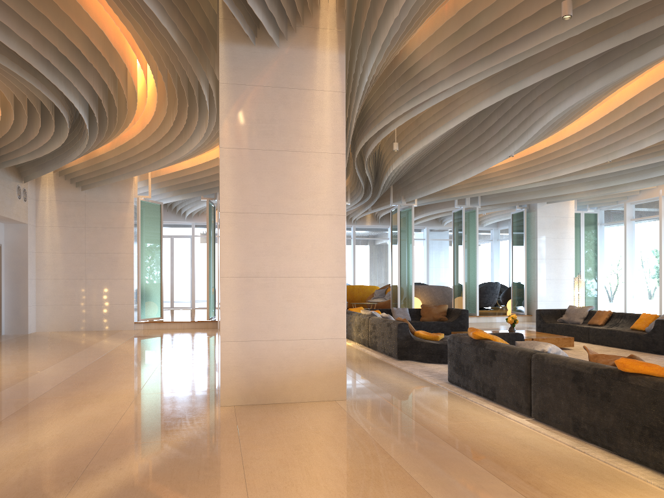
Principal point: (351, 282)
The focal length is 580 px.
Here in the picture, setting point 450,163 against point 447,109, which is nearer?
point 447,109

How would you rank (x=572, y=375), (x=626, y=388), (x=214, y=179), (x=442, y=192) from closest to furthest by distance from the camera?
(x=626, y=388) → (x=572, y=375) → (x=214, y=179) → (x=442, y=192)

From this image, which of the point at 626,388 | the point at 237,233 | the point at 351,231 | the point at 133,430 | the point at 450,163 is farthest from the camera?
the point at 351,231

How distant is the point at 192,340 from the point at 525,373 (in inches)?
331

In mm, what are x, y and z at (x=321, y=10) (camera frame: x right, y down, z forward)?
(-301, -2730, 5783)

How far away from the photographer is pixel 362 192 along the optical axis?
50.3 ft

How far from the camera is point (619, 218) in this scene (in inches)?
686

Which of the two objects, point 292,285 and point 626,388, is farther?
point 292,285

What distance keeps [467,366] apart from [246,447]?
9.30 ft

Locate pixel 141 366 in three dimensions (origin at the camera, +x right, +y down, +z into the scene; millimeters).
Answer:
(-3006, 1208, 8221)

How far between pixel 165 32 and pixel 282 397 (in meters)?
3.75

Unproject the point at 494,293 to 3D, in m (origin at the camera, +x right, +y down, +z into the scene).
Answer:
(5.07, 0.40, 20.44)

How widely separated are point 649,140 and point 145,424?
30.0ft

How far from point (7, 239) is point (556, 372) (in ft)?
43.6

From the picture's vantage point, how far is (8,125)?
32.6 feet

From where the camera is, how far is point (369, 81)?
689 centimetres

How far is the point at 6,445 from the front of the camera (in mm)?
4251

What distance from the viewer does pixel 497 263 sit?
81.7 ft

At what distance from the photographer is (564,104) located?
25.3ft

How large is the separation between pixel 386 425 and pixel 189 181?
1164 centimetres

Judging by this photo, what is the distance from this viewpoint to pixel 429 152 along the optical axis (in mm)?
12558

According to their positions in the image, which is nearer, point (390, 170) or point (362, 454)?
point (362, 454)

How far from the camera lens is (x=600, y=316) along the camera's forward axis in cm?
1148
